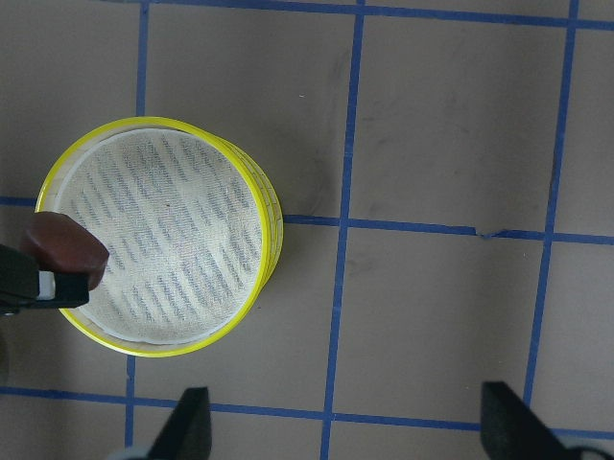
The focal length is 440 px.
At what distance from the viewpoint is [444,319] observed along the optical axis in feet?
1.729

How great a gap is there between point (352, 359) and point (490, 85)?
0.356 metres

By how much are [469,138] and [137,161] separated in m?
0.358

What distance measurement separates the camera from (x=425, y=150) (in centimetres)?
50.7

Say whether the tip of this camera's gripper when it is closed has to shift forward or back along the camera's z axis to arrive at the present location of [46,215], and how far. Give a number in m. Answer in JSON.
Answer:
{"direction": "forward", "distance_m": 0.169}

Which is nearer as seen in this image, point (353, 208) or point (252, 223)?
point (252, 223)

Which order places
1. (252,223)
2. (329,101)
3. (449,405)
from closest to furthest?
(252,223) < (329,101) < (449,405)

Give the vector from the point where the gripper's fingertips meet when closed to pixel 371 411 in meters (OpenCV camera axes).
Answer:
(0.061, 0.166, 0.381)

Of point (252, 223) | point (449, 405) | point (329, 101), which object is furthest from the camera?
point (449, 405)

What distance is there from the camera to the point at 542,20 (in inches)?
19.30

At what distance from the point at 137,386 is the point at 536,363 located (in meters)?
0.485

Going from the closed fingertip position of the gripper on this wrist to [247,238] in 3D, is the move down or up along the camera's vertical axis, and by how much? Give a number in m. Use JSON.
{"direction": "up", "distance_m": 0.049}

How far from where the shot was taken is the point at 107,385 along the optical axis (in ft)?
1.793

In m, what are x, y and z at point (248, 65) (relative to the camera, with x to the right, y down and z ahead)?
(-0.072, -0.184, 0.503)

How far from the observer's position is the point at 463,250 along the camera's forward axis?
0.518m

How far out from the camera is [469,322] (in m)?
0.527

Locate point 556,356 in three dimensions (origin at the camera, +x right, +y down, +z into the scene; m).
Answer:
(0.292, 0.154, 0.528)

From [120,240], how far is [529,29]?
49.3 cm

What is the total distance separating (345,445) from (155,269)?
318 mm

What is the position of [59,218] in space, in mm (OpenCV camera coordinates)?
(-190, -7, 333)

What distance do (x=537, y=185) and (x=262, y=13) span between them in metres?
0.369

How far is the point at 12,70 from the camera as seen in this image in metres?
0.511

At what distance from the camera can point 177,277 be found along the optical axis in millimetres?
443

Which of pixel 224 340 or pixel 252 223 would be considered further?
pixel 224 340

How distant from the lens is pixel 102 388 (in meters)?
0.547

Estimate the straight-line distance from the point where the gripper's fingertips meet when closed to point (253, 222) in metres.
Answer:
0.289

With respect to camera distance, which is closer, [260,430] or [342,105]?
[342,105]
